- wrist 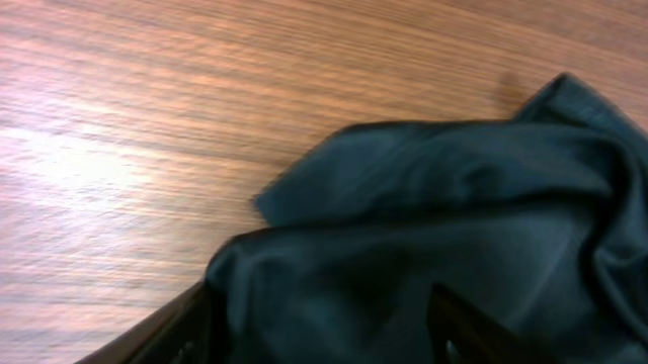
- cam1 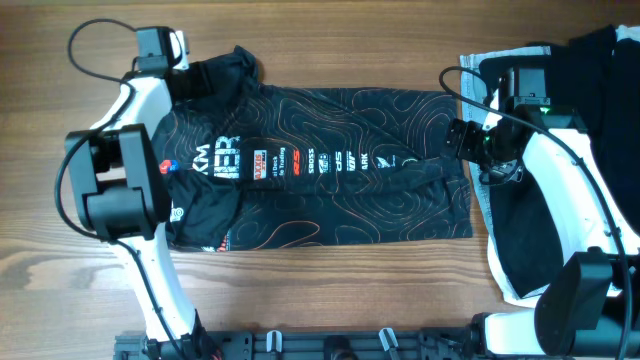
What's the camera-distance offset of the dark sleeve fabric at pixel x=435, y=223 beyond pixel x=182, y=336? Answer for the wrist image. around 0.040 metres
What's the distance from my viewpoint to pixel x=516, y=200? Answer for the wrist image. around 0.124 metres
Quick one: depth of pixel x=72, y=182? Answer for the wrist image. around 0.098 metres
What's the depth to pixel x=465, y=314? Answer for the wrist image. around 0.074 metres
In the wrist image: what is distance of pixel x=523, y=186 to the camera around 0.123 metres
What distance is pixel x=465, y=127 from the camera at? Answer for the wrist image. around 0.120 metres
